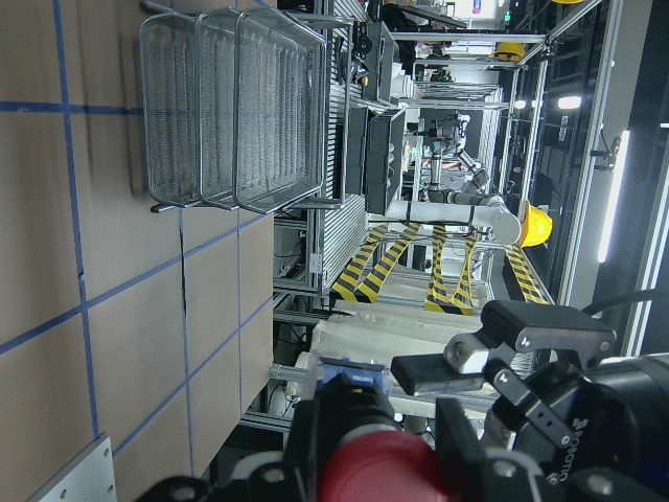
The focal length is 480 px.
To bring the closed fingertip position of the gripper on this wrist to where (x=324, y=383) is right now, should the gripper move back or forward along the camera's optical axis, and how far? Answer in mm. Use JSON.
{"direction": "forward", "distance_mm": 27}

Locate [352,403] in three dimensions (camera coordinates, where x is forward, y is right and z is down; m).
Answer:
(0.164, 0.005, 0.051)

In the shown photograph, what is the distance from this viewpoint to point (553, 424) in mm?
231

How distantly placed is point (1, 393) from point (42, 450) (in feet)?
0.35

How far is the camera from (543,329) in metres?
0.21

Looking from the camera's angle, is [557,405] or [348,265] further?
[348,265]

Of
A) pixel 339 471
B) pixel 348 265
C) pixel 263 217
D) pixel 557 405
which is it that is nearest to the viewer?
pixel 339 471

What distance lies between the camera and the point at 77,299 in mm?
598

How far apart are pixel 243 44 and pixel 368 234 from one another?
6.724 feet

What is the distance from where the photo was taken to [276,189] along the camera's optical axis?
796 mm

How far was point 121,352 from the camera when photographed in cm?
69.9

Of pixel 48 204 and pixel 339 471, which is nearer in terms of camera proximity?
pixel 339 471

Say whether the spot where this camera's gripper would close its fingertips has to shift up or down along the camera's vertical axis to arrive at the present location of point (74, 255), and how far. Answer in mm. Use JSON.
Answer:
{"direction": "up", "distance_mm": 54}

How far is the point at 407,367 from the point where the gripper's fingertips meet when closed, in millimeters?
53

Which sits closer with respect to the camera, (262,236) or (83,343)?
(83,343)

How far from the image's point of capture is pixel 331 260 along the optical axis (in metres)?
2.06

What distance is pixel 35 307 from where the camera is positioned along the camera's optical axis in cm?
53.5

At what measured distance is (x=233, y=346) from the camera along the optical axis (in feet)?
3.67

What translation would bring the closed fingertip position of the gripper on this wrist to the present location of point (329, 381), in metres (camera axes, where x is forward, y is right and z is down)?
(0.025, -0.015, -0.008)

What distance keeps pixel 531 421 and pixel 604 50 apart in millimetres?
1837

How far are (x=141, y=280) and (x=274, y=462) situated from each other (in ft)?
2.21

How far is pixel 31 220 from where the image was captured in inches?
20.38

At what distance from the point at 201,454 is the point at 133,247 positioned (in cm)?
52.1

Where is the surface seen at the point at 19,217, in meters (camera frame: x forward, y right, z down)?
(0.501, -0.329, -0.037)

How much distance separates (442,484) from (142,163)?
2.217 feet

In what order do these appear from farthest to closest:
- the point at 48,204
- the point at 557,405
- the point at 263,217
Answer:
the point at 263,217, the point at 48,204, the point at 557,405

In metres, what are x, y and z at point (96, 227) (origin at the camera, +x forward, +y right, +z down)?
(0.619, -0.307, -0.033)
